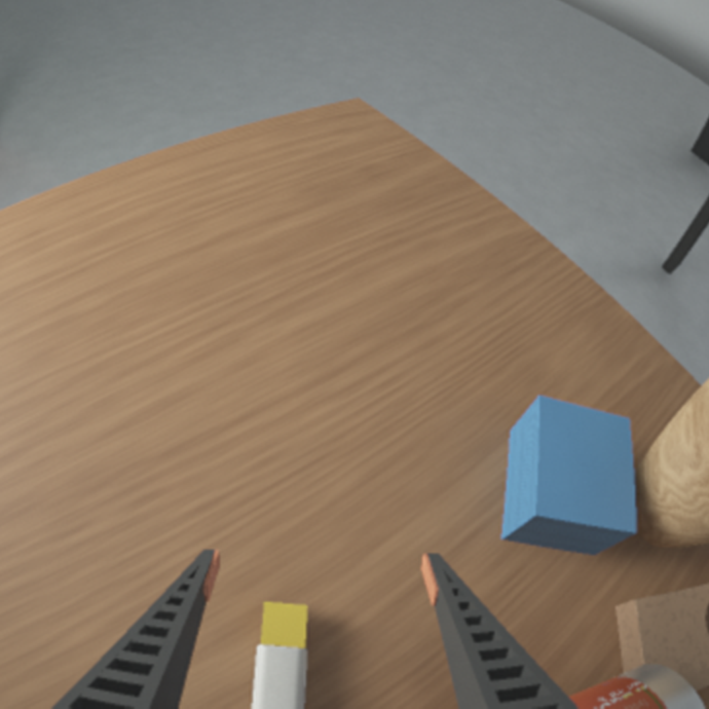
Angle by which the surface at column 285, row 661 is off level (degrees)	0
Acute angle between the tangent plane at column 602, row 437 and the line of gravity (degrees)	90
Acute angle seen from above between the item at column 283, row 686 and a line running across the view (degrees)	89
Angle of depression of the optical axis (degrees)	53
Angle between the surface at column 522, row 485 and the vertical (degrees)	0
